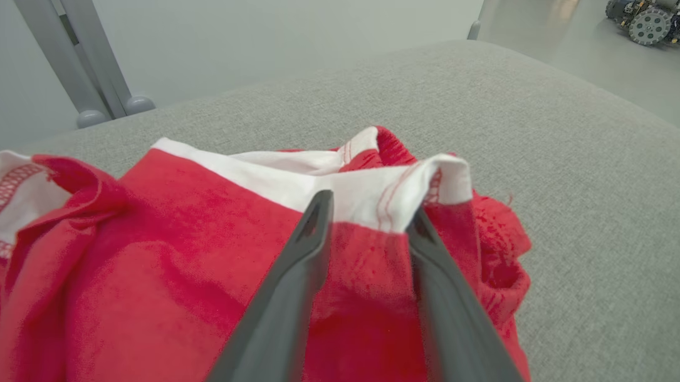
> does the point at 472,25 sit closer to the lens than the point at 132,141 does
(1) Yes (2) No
2
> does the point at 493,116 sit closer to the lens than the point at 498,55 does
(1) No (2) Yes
2
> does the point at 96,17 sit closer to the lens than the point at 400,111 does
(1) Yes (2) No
2
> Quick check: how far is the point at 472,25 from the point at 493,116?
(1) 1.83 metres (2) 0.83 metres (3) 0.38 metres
2
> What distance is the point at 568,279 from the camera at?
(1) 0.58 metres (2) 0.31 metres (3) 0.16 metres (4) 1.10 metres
3
